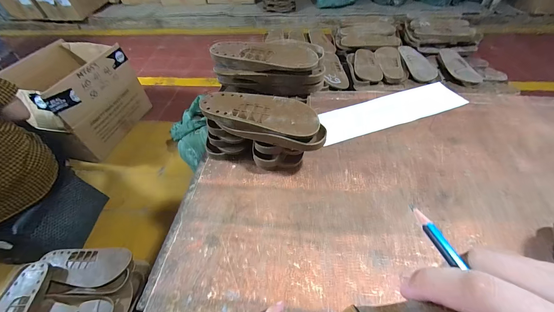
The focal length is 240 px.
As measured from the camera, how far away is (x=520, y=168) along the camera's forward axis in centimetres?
46.4

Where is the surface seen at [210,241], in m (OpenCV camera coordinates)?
(-0.111, 0.143, 0.402)

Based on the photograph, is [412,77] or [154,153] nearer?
[412,77]

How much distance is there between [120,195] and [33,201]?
0.329 m

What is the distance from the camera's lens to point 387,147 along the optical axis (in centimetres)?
51.2

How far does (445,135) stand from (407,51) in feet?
2.000

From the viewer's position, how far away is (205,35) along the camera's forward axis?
2503 millimetres

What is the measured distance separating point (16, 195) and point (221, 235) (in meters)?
0.820

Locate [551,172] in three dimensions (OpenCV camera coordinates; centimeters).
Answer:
(51.8, 3.1, 45.3)

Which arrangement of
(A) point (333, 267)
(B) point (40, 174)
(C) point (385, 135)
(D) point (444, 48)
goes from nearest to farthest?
1. (A) point (333, 267)
2. (C) point (385, 135)
3. (B) point (40, 174)
4. (D) point (444, 48)

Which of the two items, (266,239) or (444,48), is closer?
(266,239)

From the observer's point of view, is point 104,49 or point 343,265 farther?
point 104,49

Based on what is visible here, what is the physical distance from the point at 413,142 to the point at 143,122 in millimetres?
1471

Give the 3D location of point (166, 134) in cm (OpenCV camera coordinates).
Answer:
(-65.0, -12.4, 141.1)

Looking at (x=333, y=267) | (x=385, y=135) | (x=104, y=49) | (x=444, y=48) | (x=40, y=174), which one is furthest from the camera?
(x=104, y=49)

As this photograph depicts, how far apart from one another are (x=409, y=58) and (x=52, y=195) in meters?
1.427

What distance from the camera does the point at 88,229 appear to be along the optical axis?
1.006m

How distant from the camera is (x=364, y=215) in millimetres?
416

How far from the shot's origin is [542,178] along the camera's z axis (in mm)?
445

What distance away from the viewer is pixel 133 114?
1.432 metres

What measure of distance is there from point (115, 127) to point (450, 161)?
1495mm

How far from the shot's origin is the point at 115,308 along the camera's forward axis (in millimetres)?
556

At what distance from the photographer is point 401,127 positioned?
1.806 feet
